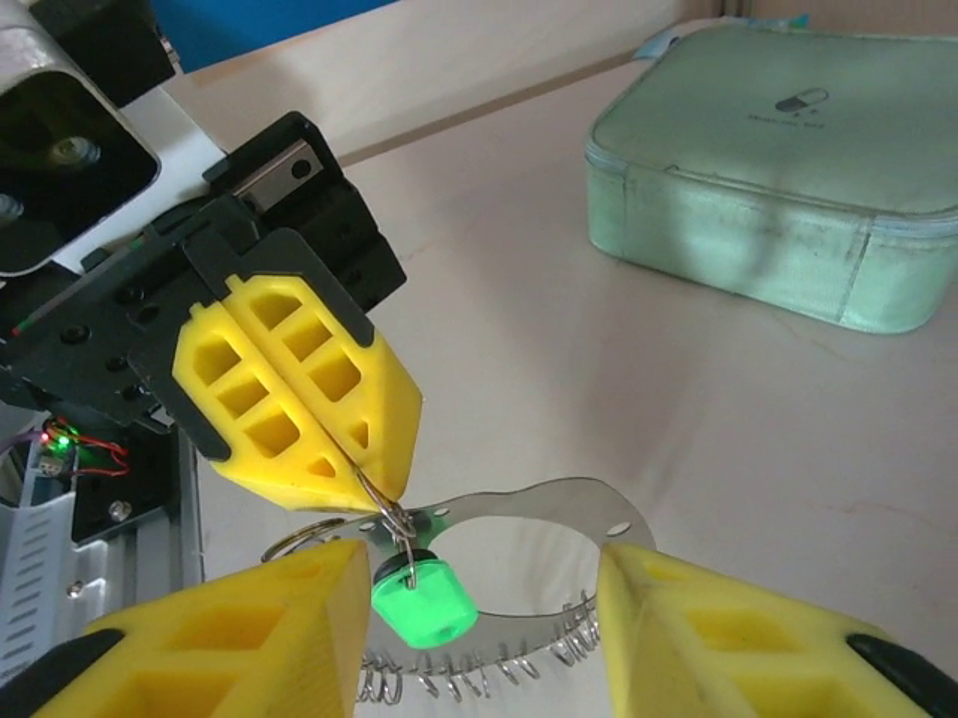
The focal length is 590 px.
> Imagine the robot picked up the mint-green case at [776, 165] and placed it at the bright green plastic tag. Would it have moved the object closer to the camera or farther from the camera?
closer
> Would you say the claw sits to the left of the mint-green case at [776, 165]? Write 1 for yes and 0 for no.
1
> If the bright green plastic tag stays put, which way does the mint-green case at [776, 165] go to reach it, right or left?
left
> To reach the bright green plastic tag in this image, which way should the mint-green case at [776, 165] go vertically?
down
